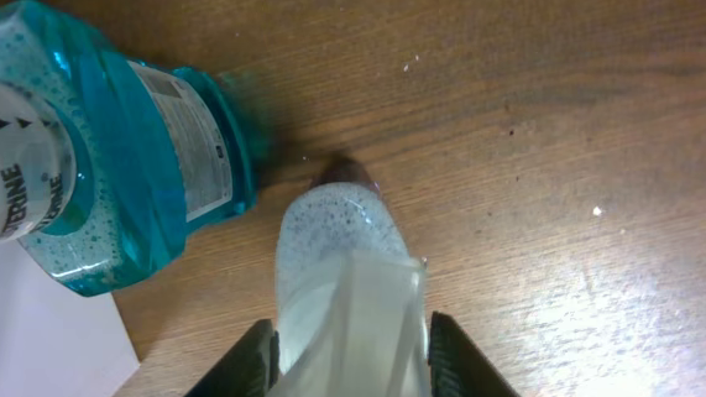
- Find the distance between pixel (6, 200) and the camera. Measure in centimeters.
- Approximately 6.7 centimeters.
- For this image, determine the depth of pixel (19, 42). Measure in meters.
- 0.088 meters.
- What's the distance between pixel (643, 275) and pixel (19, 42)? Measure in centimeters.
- roughly 29.4 centimeters
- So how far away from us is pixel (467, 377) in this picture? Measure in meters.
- I'd say 0.067 meters.
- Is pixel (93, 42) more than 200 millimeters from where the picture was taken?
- Nope.
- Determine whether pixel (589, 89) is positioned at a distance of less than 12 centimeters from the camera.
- Nope.
